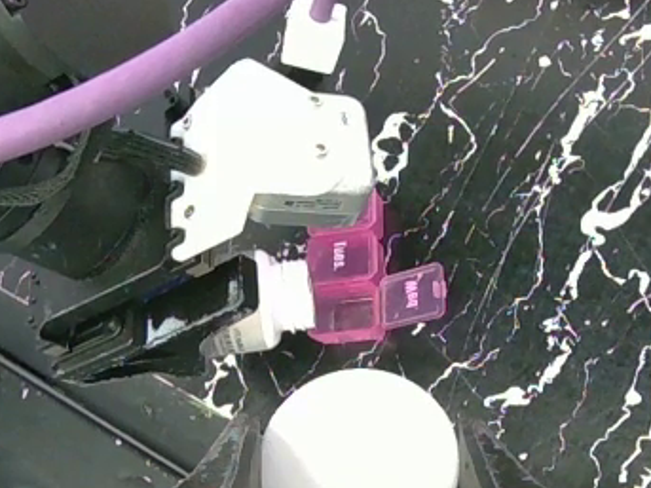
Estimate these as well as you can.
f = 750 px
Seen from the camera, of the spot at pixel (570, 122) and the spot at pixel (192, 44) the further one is the spot at pixel (570, 122).
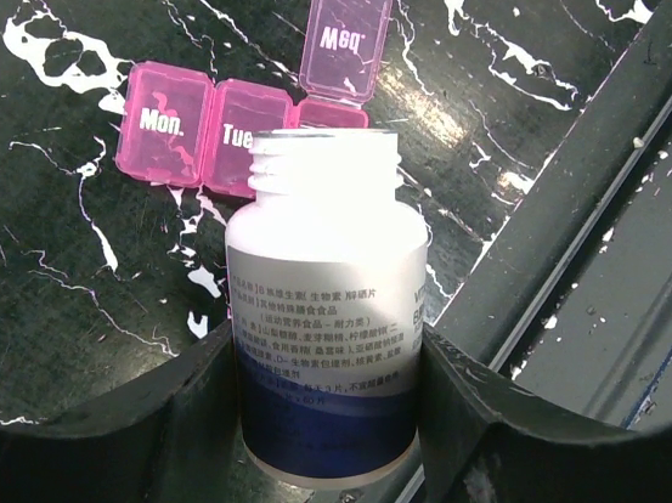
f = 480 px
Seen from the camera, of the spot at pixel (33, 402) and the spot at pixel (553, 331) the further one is the spot at pixel (553, 331).
